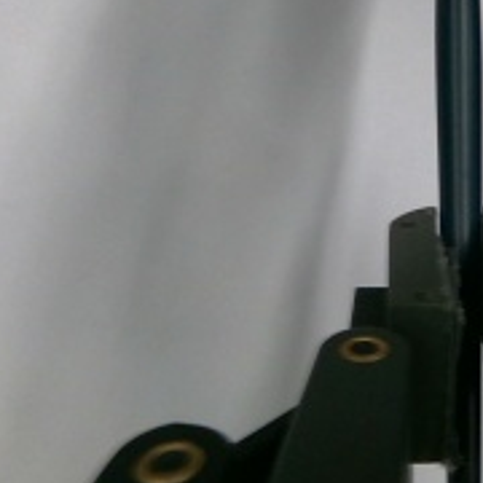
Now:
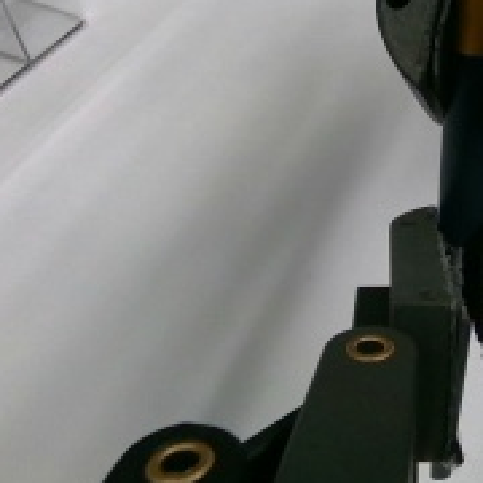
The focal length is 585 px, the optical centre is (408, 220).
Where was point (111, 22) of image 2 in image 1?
out of view
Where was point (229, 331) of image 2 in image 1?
[169, 154]
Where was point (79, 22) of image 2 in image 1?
out of view
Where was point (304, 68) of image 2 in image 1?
out of view
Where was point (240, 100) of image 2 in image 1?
out of view
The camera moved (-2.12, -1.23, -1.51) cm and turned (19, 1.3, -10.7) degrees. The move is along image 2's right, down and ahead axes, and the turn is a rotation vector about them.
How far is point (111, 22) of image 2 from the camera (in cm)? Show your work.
Match in image 1: out of view, so can't triangulate
Depth by eye ~ 30.1 cm
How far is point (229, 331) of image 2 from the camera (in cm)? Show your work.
Match in image 1: (169, 154)
Lens distortion: small
Corrected for the turn = (169, 154) rotated by (-19, -1.3, 10.7) degrees = (150, 304)
Parallax in x = 150 - 229 = -79 px
Pixels from centre = 150 - 408 = -258 px
Depth = (focal length * move right - pixels from centre * move ahead) / parallax = (585 * (-2.12) - (-258) * (-1.51)) / (-79) = (-1240.2 - 389.58) / (-79) = -1629.78 / (-79) = 20.6 cm
